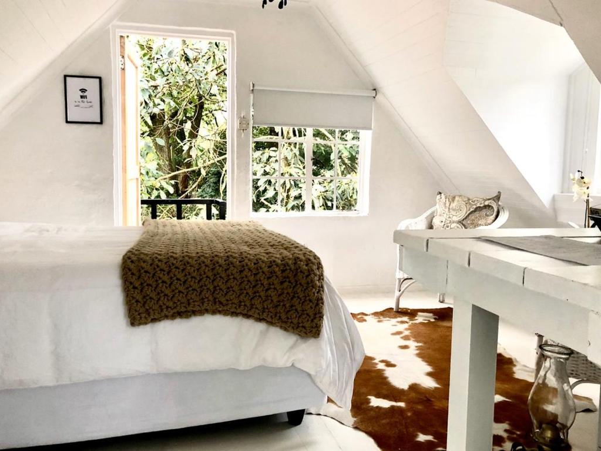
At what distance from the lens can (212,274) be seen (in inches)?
72.7

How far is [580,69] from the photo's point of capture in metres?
3.52

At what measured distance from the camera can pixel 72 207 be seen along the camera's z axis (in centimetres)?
388

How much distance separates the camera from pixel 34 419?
5.74ft

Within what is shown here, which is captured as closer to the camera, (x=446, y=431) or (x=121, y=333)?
(x=121, y=333)

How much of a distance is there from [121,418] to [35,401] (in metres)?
0.30

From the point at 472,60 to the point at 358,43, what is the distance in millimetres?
1077

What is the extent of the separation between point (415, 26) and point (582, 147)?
4.81 feet

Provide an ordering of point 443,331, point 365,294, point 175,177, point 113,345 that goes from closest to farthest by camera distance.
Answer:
point 113,345 → point 443,331 → point 365,294 → point 175,177

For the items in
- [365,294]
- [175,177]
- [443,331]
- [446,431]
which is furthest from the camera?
[175,177]

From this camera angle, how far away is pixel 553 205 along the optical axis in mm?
3712

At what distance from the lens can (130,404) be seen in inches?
72.3

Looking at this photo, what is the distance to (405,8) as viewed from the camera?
324cm

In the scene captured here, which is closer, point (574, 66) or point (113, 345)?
point (113, 345)

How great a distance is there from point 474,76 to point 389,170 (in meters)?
1.34

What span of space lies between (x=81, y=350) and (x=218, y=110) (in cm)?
544

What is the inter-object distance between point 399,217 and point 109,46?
2808 mm

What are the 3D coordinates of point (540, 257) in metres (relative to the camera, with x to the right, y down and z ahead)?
(0.52, 0.07, 1.09)

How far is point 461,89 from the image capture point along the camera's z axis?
11.0 feet

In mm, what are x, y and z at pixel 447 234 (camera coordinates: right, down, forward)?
(412, 26, 1412)

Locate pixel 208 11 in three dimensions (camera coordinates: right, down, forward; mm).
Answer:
(-730, -1693, 3996)

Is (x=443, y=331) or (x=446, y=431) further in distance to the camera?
(x=443, y=331)

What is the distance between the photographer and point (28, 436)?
1748 mm
